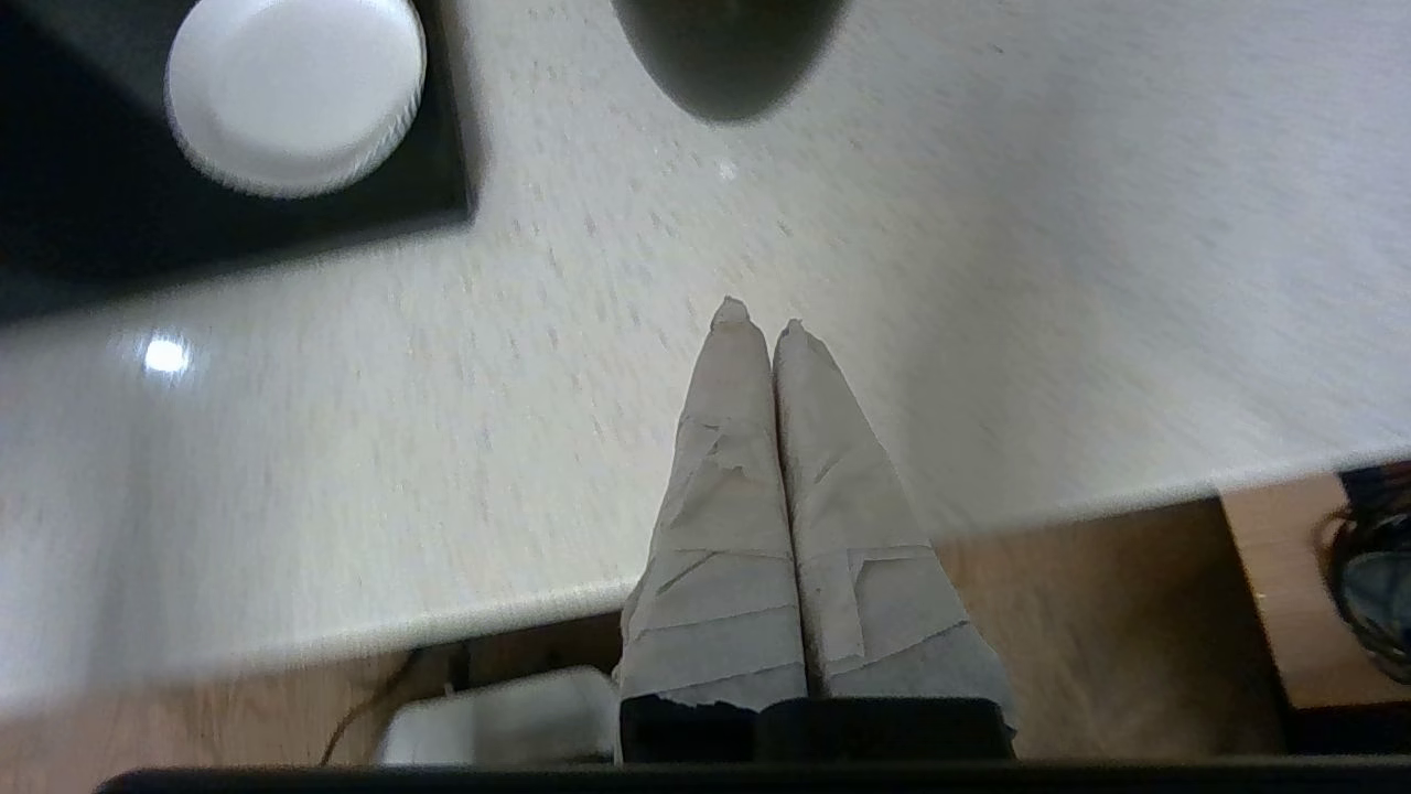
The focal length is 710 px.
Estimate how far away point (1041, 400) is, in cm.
26.8
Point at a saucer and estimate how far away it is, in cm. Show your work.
Pixel: (294, 93)
Endpoints: (164, 99), (420, 99)
Apparent size = 420 - 164 = 256 px
Real size: about 10.2 cm
Depth = focal length * real size / apparent size = 710 * 10.2 / 256 = 28.3 cm
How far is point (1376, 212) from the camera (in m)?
0.28
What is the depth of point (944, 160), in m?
0.28
